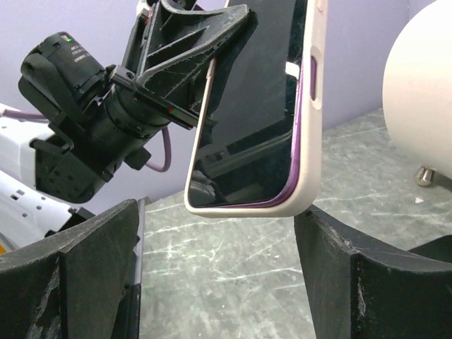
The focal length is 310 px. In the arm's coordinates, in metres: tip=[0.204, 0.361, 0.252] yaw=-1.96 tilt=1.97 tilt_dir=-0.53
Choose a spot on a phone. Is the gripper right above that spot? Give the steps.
Phone: at (255, 162)
Spot straight below the gripper: (216, 206)
Gap right in the picture ≈ 0.024 m
Gap up in the picture ≈ -0.015 m, after correcting for the viewing angle (in raw pixels, the point is above the landing spot)
Picture right, in the arm's axes = (cos(yaw), sin(yaw)) = (cos(-1.96), sin(-1.96)) = (-0.379, -0.925)
Picture up, in the arm's axes = (-sin(yaw), cos(yaw)) = (0.925, -0.379)
Move = gap right × picture right + gap up × picture up = 0.024 × (-0.379, -0.925) + (-0.015) × (0.925, -0.379) = (-0.023, -0.017) m
Target = tip + move = (0.204, 0.361) + (-0.023, -0.017) = (0.181, 0.344) m
Distance to move = √((-0.023)² + (-0.017)²) = 0.029 m
Lined up (within 0.02 m)? 0.029 ≥ 0.02, so no
